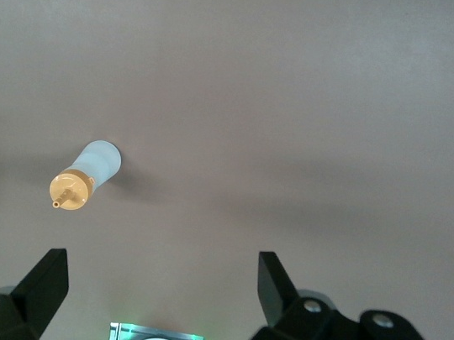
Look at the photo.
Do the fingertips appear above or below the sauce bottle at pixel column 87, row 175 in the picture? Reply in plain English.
In the picture, the fingertips are below the sauce bottle at pixel column 87, row 175.

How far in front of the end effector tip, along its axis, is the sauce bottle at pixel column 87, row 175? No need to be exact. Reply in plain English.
29 cm more.

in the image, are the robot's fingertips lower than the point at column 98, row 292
No.

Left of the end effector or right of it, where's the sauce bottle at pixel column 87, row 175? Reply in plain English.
Left, that's it.

